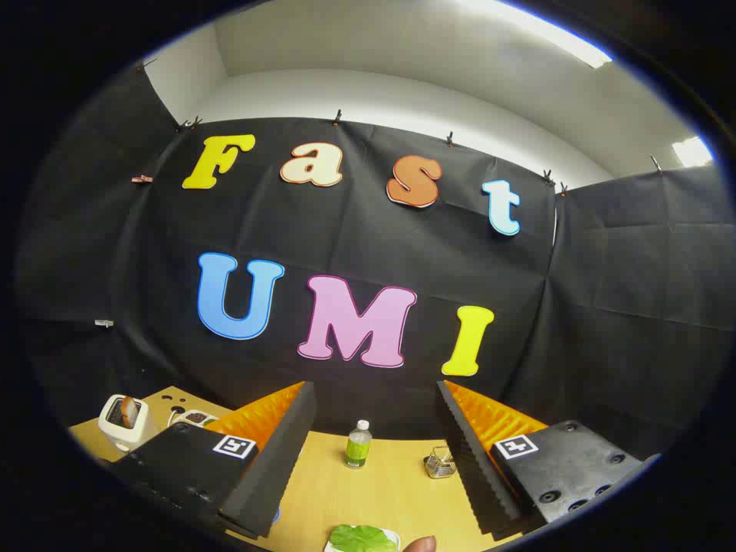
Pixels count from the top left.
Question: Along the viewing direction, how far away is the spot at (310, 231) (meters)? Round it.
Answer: Approx. 0.78 m

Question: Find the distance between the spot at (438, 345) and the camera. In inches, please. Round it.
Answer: Approx. 31 in

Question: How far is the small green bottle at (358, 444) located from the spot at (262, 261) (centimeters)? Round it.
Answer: Approx. 67 cm

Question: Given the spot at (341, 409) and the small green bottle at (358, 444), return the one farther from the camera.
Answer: The spot at (341, 409)

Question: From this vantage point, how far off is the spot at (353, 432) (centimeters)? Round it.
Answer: Approx. 52 cm

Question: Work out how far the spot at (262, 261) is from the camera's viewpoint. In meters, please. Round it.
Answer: Approx. 0.76 m

